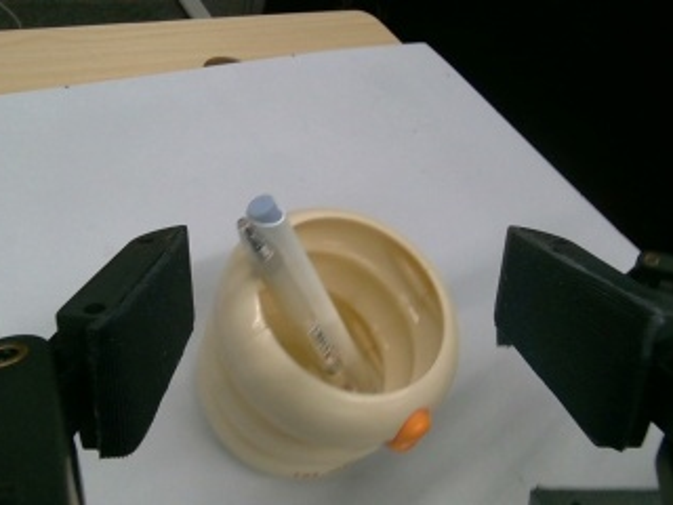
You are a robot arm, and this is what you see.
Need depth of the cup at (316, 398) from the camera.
15.1 centimeters.
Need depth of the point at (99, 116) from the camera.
31.0 centimeters.
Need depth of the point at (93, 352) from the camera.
6.7 centimeters.
